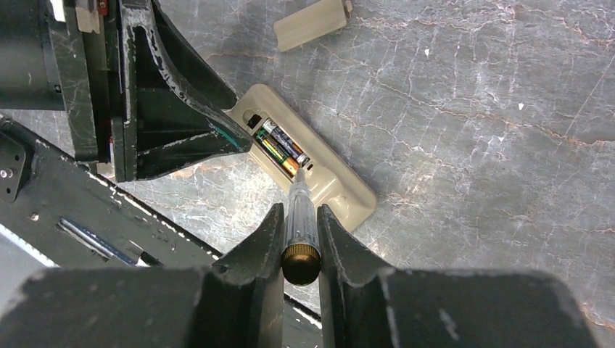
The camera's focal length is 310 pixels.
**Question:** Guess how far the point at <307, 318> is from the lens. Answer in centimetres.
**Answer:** 27.1cm.

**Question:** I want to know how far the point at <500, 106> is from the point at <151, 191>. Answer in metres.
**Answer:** 0.298m.

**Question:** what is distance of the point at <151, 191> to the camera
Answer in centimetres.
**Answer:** 29.6cm.

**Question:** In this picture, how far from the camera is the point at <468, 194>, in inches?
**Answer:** 8.8in.

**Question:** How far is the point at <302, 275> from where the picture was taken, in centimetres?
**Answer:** 10.8cm.

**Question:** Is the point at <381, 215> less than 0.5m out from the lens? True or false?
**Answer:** True.

